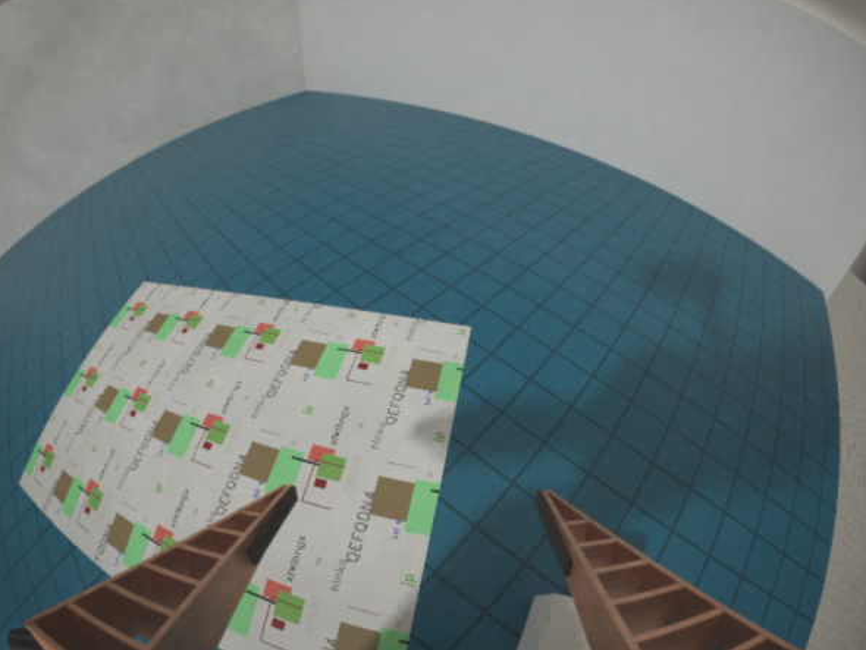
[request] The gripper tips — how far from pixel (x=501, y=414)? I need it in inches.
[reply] 3.4 in.
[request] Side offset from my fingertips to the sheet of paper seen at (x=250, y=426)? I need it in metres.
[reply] Left: 0.095 m.
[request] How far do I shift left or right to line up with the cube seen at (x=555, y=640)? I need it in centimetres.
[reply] Right: 4.8 cm.
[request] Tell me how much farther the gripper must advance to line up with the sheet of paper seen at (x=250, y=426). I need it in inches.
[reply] 2.5 in.
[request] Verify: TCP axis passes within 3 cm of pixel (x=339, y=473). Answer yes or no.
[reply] No.
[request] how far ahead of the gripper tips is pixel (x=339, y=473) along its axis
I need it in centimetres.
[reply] 4.8 cm.
